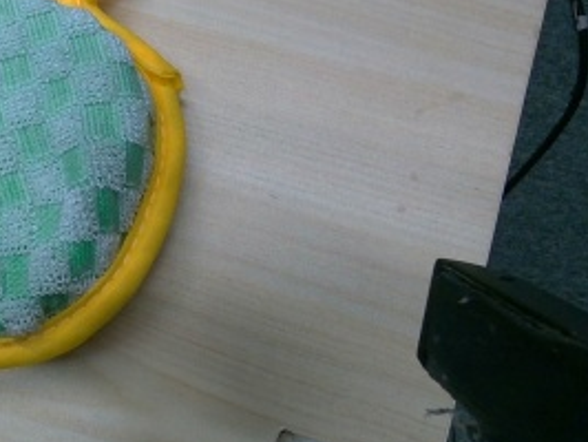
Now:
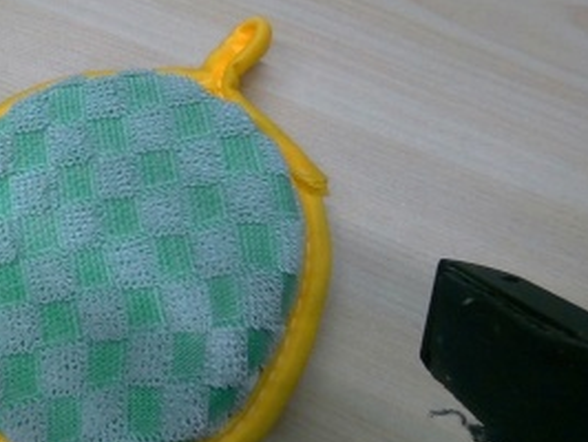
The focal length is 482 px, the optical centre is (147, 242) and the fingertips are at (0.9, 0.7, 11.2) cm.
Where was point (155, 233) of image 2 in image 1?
[17, 125]
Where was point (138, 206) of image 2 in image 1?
[1, 105]
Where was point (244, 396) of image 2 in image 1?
[103, 254]
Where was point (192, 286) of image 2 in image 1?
[49, 164]
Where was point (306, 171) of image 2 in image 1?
[155, 64]
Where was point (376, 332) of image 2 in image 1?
[237, 204]
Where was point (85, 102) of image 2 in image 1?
out of view
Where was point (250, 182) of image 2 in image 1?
[96, 70]
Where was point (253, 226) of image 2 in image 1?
[97, 106]
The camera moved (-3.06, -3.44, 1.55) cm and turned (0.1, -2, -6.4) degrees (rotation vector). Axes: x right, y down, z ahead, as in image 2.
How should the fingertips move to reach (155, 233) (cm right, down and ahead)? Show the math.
In image 1: (17, 125)
Lens distortion: small
With the camera's turn undone = (17, 125) rotated by (-0.1, 2, 6.4) degrees = (49, 114)
Parallax in y = 114 - 233 = -119 px
Pixels from centre = 114 - 242 = -128 px
Depth = (focal length · move down - pixels from centre · move ahead) / parallax = (482 · (-3.44) - (-128) · 1.55) / (-119) = (-1658.08 - (-198.4)) / (-119) = -1459.68 / (-119) = 12.3 cm
Right of the camera = (x - centre x) · depth / focal length = (155 - 147) · 12.3 / 482 = 0.2 cm
Down from the camera = (y - centre y) · depth / focal length = (233 - 242) · 12.3 / 482 = -0.2 cm
From the fingertips = (right, down, depth) - fingertips = (0.2, -0.2, 12.3) - (0.9, 0.7, 11.2) = (-0.7, -0.9, 1.1) cm
Would closing now pinch that exact spot? maybe
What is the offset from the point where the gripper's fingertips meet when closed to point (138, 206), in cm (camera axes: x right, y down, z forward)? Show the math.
In image 1: (1, 105)
Lens distortion: small
With the camera's turn undone = (1, 105) rotated by (-0.1, 2, 6.4) degrees = (35, 93)
Parallax in y = 93 - 206 = -113 px
Pixels from centre = 93 - 242 = -149 px
Depth = (focal length · move down - pixels from centre · move ahead) / parallax = (482 · (-3.44) - (-149) · 1.55) / (-113) = (-1658.08 - (-230.95)) / (-113) = -1427.13 / (-113) = 12.6 cm
Right of the camera = (x - centre x) · depth / focal length = (138 - 147) · 12.6 / 482 = -0.2 cm
Down from the camera = (y - centre y) · depth / focal length = (206 - 242) · 12.6 / 482 = -0.9 cm
From the fingertips = (right, down, depth) - fingertips = (-0.2, -0.9, 12.6) - (0.9, 0.7, 11.2) = (-1.1, -1.6, 1.4) cm
Would closing now pinch that exact spot? no
